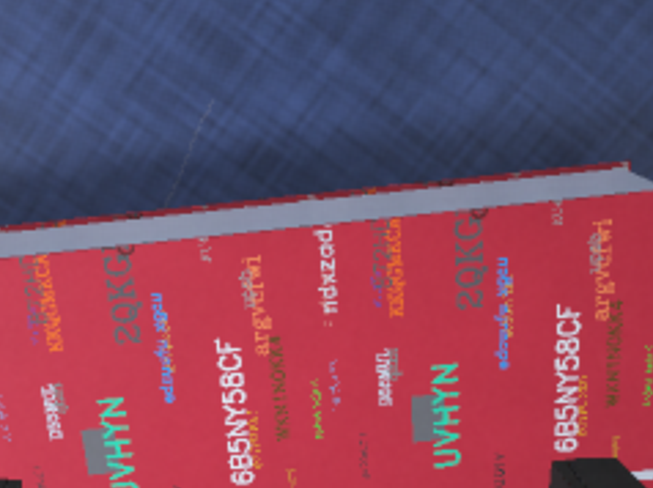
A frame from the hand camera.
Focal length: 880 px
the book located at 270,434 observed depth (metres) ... 0.208
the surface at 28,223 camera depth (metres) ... 0.214
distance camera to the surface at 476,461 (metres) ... 0.217
